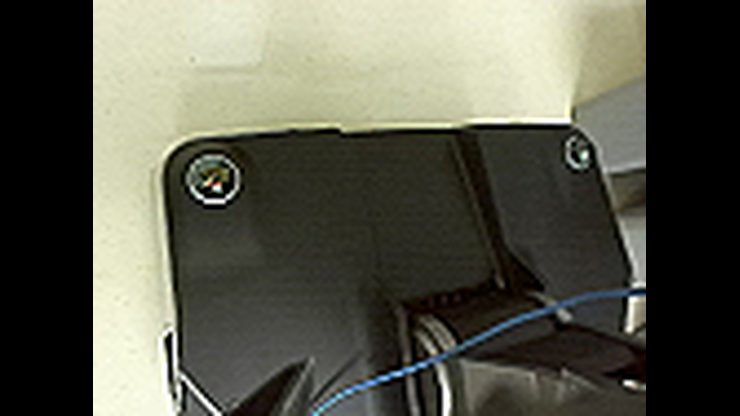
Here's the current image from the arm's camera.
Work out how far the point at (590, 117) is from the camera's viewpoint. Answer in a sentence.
The distance from the camera to the point at (590, 117) comes out to 39.8in.
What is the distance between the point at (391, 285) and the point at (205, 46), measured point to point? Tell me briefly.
Straight-line distance, the point at (391, 285) to the point at (205, 46): 22.2in.
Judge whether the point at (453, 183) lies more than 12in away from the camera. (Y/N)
Y.
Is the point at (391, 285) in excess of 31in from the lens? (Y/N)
N.
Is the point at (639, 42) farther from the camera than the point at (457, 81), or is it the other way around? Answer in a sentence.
Of the point at (639, 42) and the point at (457, 81), the one farther from the camera is the point at (639, 42).
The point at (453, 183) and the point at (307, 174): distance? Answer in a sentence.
The straight-line distance between the point at (453, 183) and the point at (307, 174) is 8.8in.
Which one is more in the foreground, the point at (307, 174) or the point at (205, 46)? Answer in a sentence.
Looking at the point at (307, 174) and the point at (205, 46), what sits nearer the lens is the point at (307, 174).
